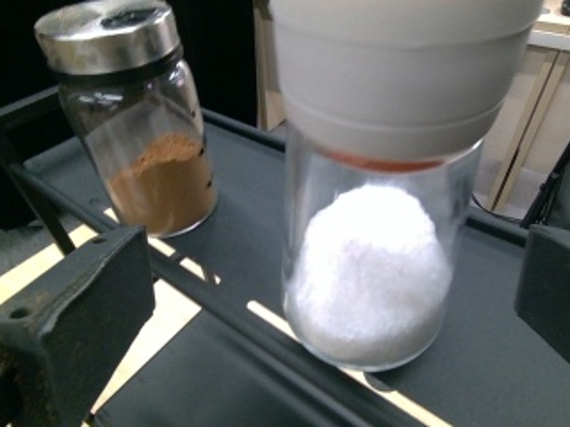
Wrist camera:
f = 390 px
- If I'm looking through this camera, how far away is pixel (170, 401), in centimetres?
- 42.4cm.
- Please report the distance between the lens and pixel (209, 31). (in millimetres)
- 1512mm.
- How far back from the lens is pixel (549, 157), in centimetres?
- 130.0cm.
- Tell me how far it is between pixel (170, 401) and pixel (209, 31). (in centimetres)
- 143.2cm.
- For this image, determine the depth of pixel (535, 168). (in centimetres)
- 135.1cm.
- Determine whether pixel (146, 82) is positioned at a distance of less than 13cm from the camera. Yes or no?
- No.
